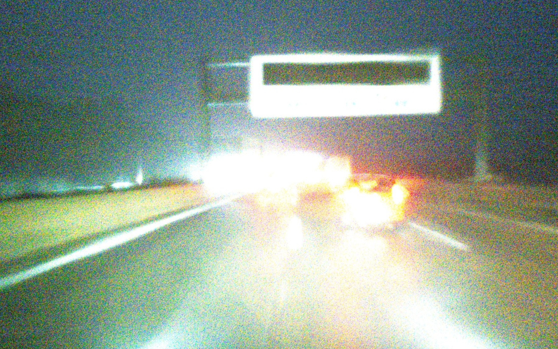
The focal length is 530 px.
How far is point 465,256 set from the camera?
10067 mm

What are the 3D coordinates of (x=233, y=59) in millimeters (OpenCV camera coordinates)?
(-3117, -7618, 37002)

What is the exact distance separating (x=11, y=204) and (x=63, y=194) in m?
2.89

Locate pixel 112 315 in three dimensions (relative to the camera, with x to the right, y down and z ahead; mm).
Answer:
(-1781, 1436, 5765)

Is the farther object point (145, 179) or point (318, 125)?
point (318, 125)

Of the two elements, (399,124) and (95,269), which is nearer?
(95,269)

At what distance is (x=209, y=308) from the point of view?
608 centimetres

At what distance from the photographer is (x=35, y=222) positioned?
35.0ft

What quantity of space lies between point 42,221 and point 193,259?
11.8 ft

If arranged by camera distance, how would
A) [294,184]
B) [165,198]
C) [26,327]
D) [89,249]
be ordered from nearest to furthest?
[26,327], [89,249], [165,198], [294,184]

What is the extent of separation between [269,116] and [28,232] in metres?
27.0

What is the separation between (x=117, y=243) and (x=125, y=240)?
2.16 feet

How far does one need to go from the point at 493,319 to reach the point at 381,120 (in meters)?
31.4

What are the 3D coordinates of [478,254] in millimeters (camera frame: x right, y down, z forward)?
(3814, 1459, 10075)

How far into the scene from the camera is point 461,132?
35689 mm

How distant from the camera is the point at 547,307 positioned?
20.2ft

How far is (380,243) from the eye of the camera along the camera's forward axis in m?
12.2

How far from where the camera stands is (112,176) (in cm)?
1853

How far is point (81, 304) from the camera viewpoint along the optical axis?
244 inches

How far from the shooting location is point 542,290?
7048 mm

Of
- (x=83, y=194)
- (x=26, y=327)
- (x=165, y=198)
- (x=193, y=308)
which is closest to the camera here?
(x=26, y=327)

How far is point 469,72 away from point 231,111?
16278 mm

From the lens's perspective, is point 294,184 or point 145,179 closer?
point 145,179
